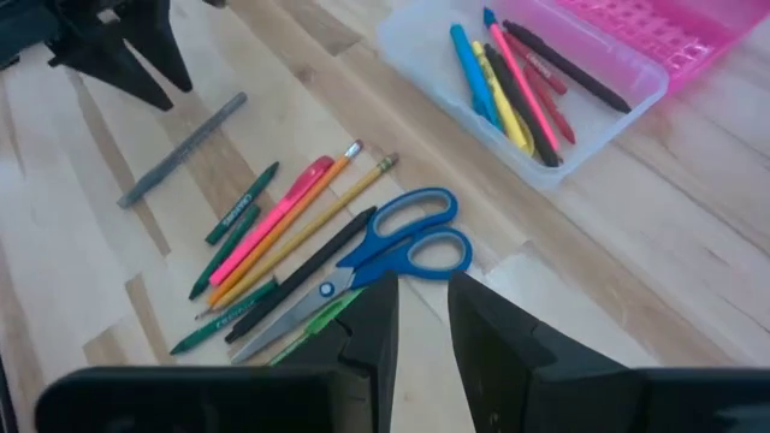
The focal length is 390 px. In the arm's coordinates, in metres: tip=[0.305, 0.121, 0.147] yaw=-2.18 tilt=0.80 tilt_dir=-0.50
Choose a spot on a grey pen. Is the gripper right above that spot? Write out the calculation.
Grey pen: at (184, 149)
Spot straight below the gripper: (428, 350)
Offset right in the picture ≈ -0.218 m
Offset up in the picture ≈ 0.181 m
Picture right, in the arm's axes = (cos(yaw), sin(yaw)) = (cos(-2.18), sin(-2.18)) = (-0.572, -0.820)
Picture up, in the arm's axes = (-sin(yaw), cos(yaw)) = (0.820, -0.572)
Move = offset right × picture right + offset up × picture up = -0.218 × (-0.572, -0.820) + 0.181 × (0.820, -0.572) = (0.273, 0.075) m
Goal = tip + move = (0.305, 0.121) + (0.273, 0.075) = (0.578, 0.196) m
Distance to move = √(0.273² + 0.075²) = 0.283 m
Lined up (within 0.02 m)? 0.283 ≥ 0.02, so no
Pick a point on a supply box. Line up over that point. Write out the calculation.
Supply box: at (529, 72)
Spot straight below the gripper: (428, 350)
Offset right in the picture ≈ 0.100 m
Offset up in the picture ≈ 0.233 m
Picture right, in the arm's axes = (cos(yaw), sin(yaw)) = (cos(-2.18), sin(-2.18)) = (-0.572, -0.820)
Picture up, in the arm's axes = (-sin(yaw), cos(yaw)) = (0.820, -0.572)
Move = offset right × picture right + offset up × picture up = 0.100 × (-0.572, -0.820) + 0.233 × (0.820, -0.572) = (0.134, -0.215) m
Goal = tip + move = (0.305, 0.121) + (0.134, -0.215) = (0.439, -0.094) m
Distance to move = √(0.134² + (-0.215)²) = 0.253 m
Lined up before the move (within 0.02 m)? 0.253 ≥ 0.02, so no
